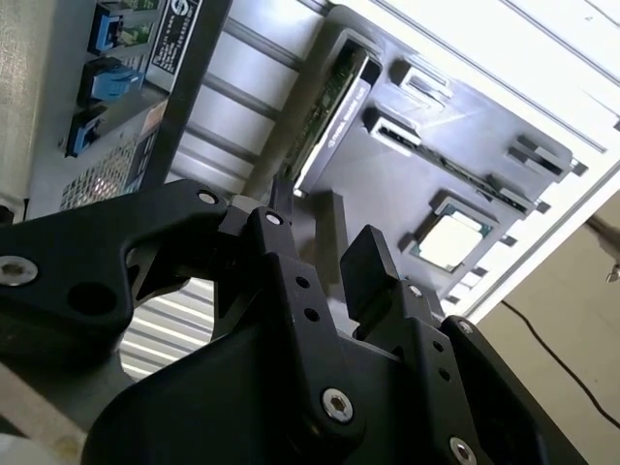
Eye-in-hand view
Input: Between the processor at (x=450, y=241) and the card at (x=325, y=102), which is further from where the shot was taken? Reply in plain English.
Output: When the card at (x=325, y=102) and the processor at (x=450, y=241) are compared by camera distance, the farther is the processor.
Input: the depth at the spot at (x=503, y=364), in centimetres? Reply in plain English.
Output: The distance between the lens and the spot at (x=503, y=364) is 10.3 centimetres.
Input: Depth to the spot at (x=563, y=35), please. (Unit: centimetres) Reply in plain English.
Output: The distance from the camera to the spot at (x=563, y=35) is 25.7 centimetres.
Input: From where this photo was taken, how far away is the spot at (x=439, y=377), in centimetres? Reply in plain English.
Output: The range from the camera to the spot at (x=439, y=377) is 8.2 centimetres.
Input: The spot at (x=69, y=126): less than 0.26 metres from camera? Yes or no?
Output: yes
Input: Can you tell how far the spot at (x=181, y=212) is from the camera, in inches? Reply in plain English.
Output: The estimated depth of the spot at (x=181, y=212) from the camera is 3.8 inches.
